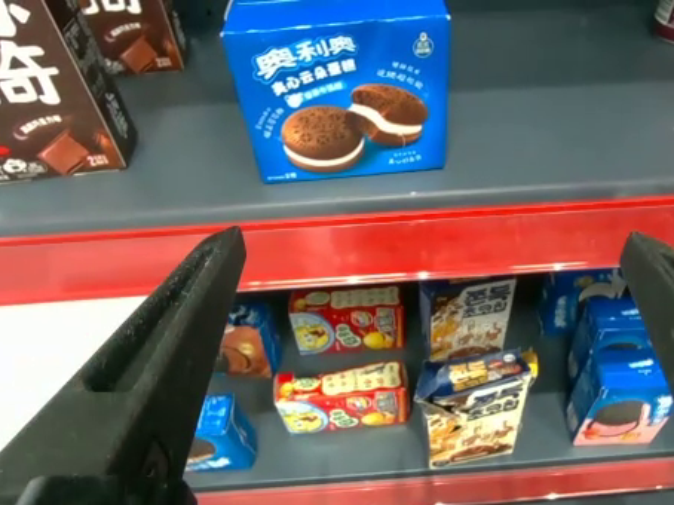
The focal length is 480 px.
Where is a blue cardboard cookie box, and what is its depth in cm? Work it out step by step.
Pixel: (339, 92)
Endpoints: (238, 92), (447, 92)
Span in the image = 447 - 238 = 209 px
Real span ≈ 10.8 cm
Depth = focal length * real span / span in the image = 480 * 10.8 / 209 = 24.8 cm
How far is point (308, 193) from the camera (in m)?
0.282
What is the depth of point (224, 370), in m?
0.640
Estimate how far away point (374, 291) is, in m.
0.607
